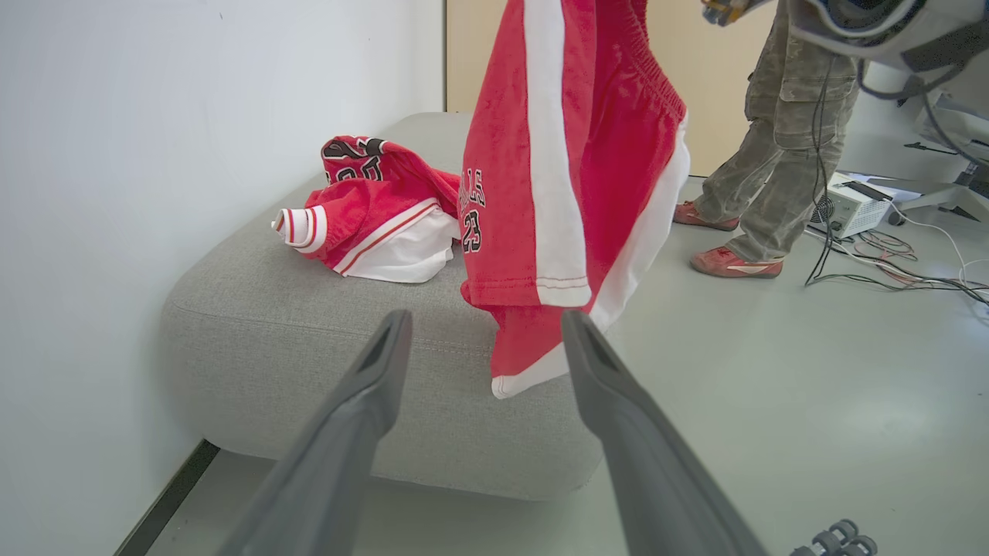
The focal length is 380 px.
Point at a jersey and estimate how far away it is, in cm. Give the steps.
Position in the image: (372, 226)
Opposite edges: (344, 275), (407, 149)
Apparent span = √((407 − 344)² + (275 − 149)²) = 141 px
Real span ≈ 15.4 cm
Depth = focal length × real span ÷ apparent span = 380 × 15.4 ÷ 141 = 41.5 cm
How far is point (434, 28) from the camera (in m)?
1.447
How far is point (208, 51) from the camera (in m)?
0.475
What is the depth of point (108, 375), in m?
0.399
